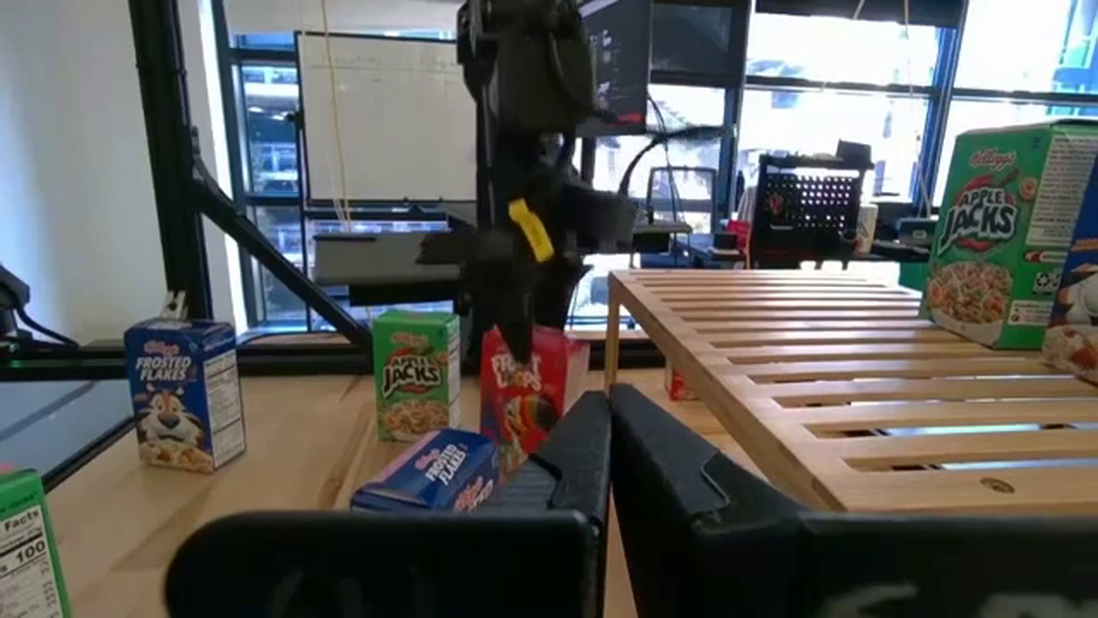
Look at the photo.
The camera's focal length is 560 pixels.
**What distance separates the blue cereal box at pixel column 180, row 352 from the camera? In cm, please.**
45.5 centimeters.

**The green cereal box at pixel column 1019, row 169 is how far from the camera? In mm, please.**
297 millimeters.

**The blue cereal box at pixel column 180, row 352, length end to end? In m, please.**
0.132 meters.

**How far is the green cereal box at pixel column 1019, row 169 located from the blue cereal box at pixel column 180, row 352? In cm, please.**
59.4 centimeters.

